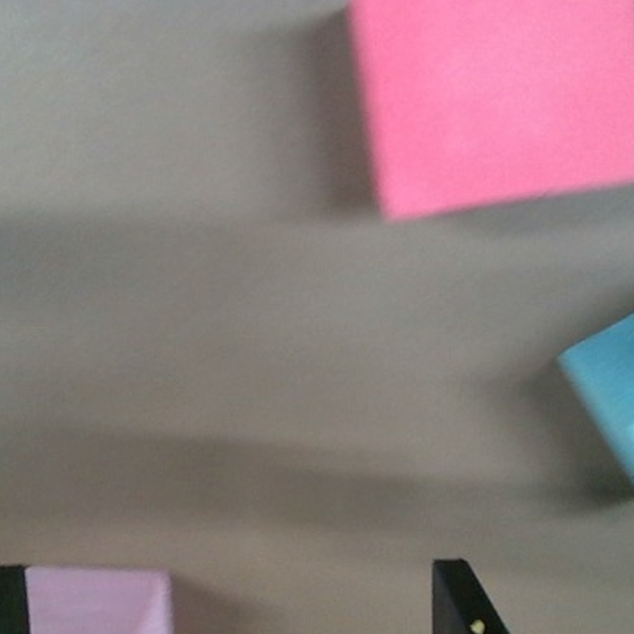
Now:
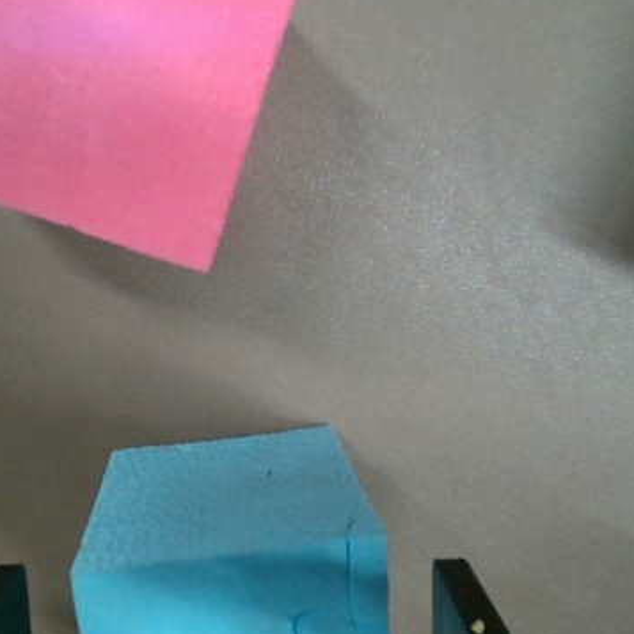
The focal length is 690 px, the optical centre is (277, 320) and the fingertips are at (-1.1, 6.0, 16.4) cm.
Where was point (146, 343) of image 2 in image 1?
[546, 264]
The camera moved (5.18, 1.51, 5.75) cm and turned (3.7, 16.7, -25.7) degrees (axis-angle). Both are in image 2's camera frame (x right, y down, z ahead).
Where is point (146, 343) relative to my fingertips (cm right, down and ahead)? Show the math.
Match in image 1: (546, 264)
Lens distortion: small
Without the rotation = (546, 264) rotated by (-3.7, -16.7, 25.7) degrees = (327, 381)
Disparity in x = 327 − 146 = 181 px
Pixels from centre = 327 − 277 = 50 px
Depth = (focal length × move right − pixels from centre × move ahead) / disparity = (690 × 5.18 − 50 × 5.75) / 181 = (3574.2 − 287.5) / 181 = 3286.7 / 181 = 18.2 cm
Right of the camera = (x − centre x) × depth / focal length = (146 − 277) × 18.2 / 690 = -3.5 cm
Down from the camera = (y − centre y) × depth / focal length = (343 − 320) × 18.2 / 690 = 0.6 cm
Offset = (right, down, depth) − fingertips = (-3.5, 0.6, 18.2) − (-1.1, 6.0, 16.4) = (-2.4, -5.4, 1.8) cm
If I closed now, would that point be between the fingertips? no
